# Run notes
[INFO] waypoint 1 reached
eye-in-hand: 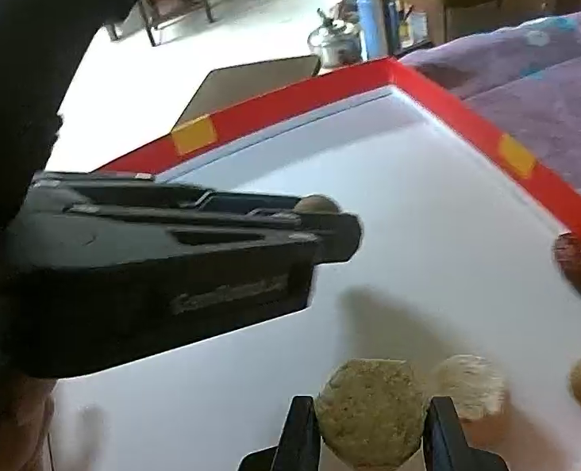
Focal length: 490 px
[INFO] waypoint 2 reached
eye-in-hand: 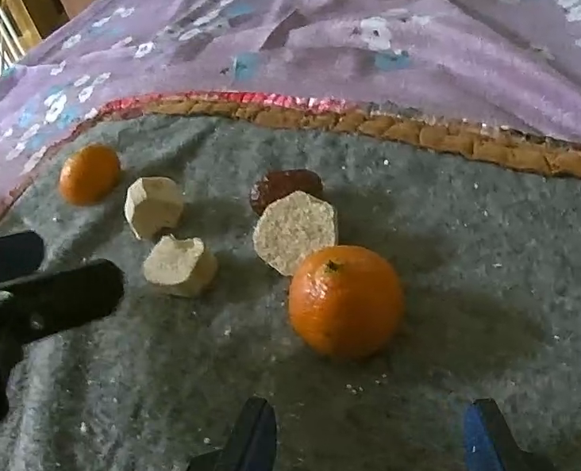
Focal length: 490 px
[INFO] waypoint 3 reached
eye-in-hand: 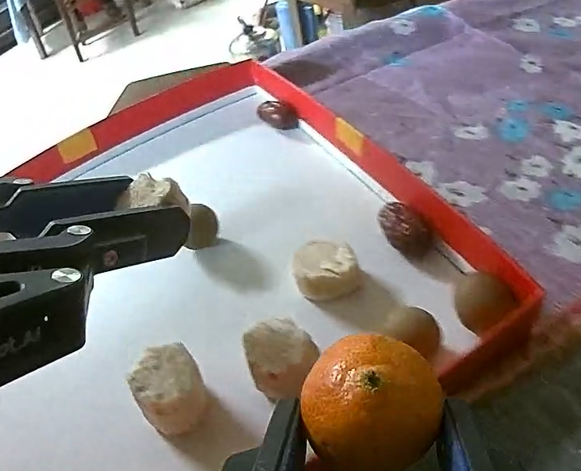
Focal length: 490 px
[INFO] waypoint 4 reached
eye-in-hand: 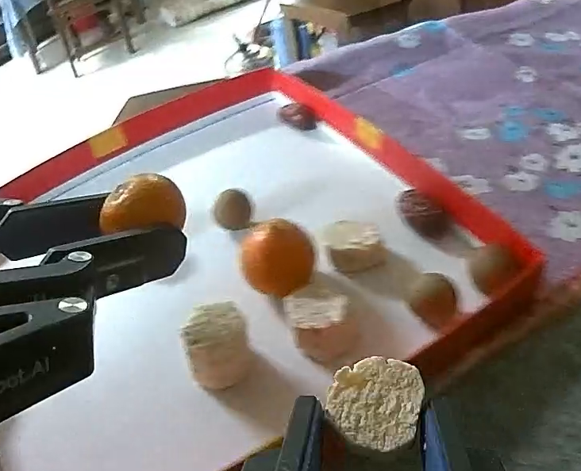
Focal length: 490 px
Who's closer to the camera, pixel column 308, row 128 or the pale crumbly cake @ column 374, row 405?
pale crumbly cake @ column 374, row 405
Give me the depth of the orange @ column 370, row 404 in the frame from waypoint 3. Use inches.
3.9
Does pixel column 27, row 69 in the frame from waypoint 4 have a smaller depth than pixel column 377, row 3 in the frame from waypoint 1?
No.
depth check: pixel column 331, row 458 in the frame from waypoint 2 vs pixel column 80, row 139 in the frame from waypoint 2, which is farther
pixel column 80, row 139 in the frame from waypoint 2
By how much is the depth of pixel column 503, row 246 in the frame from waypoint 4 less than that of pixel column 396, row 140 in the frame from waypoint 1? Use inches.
2.8
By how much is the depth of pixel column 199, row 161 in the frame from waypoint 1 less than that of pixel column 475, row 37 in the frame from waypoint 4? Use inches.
4.2
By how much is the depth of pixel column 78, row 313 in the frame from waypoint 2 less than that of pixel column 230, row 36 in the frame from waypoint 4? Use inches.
96.7
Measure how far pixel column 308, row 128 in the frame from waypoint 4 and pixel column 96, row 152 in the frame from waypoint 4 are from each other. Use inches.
5.9
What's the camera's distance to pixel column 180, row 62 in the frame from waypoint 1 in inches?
94.5
